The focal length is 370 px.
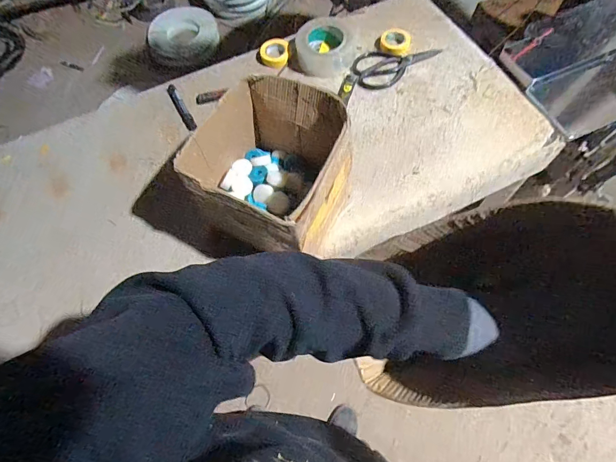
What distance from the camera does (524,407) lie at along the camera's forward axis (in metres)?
1.323

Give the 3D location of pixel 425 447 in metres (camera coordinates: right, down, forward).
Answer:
(0.422, 0.776, 1.321)

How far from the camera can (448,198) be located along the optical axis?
64.4 centimetres

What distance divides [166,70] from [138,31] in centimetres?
27.1

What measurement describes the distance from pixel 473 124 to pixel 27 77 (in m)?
2.153

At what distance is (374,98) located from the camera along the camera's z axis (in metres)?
0.737

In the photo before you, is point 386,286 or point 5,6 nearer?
point 386,286

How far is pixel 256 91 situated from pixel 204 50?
5.710 feet

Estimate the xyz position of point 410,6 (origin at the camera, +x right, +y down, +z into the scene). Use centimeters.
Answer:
(23.5, -51.5, 84.6)

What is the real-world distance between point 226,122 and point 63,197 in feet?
1.294

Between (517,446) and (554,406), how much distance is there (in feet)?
0.652

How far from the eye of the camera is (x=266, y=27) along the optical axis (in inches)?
82.15

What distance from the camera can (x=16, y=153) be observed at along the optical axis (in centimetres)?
73.0

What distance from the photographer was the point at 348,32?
79.3cm

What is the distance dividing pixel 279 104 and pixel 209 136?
119 millimetres

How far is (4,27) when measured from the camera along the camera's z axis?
1.734 meters

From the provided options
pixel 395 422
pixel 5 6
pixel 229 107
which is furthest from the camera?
pixel 5 6

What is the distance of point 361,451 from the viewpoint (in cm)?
55.4

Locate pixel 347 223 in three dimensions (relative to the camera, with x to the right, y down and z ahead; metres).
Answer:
(0.067, -0.012, 0.630)

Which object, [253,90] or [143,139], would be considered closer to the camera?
[253,90]

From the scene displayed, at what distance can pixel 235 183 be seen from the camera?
59.3 cm

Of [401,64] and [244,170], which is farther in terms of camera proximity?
[401,64]

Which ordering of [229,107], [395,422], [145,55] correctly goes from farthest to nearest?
1. [145,55]
2. [395,422]
3. [229,107]
